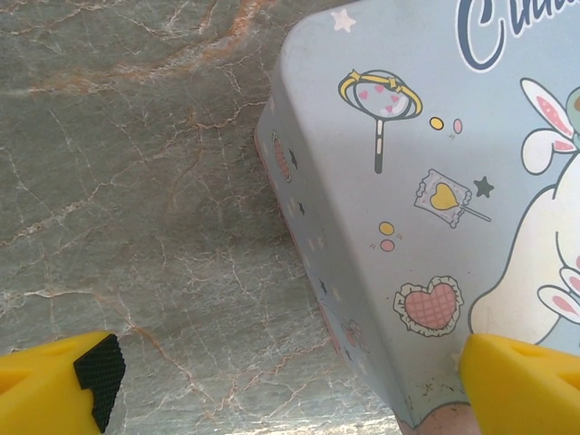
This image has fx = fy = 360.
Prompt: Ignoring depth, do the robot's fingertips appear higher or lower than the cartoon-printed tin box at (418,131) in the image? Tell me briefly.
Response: In the image, the robot's fingertips appear lower than the cartoon-printed tin box at (418,131).

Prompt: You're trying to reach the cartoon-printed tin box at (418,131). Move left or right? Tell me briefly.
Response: Easy: right.

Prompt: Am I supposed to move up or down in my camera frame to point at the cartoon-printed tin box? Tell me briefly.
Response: Needs to go up.

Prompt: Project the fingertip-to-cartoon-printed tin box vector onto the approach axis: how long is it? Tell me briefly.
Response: About 2.4 cm along the axis.

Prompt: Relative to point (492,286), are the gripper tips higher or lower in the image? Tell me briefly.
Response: The gripper tips are lower in the image.

